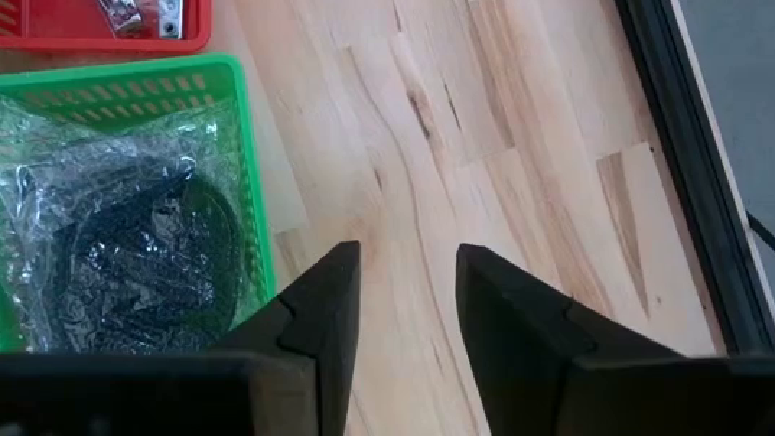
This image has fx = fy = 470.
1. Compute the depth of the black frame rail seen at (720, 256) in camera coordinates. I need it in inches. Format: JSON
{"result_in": 11.5}
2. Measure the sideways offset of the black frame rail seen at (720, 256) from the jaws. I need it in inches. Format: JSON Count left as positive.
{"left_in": -8.4}
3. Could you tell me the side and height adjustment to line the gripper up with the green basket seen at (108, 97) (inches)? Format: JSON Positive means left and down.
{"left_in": 4.8, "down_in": -0.7}
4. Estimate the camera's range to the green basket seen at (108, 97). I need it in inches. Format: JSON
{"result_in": 8.0}
